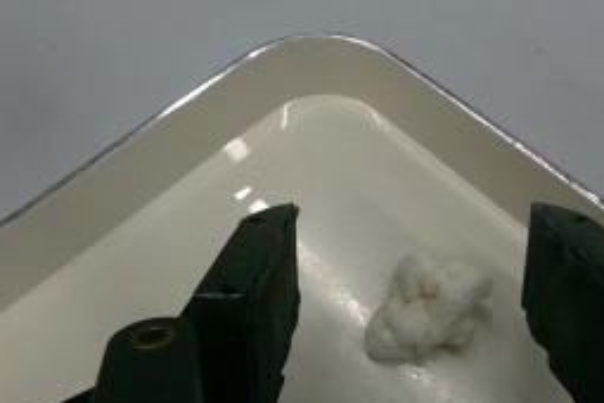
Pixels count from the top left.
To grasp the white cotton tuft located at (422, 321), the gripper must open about 19mm.
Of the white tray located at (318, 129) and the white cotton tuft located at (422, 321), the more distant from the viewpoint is the white tray.
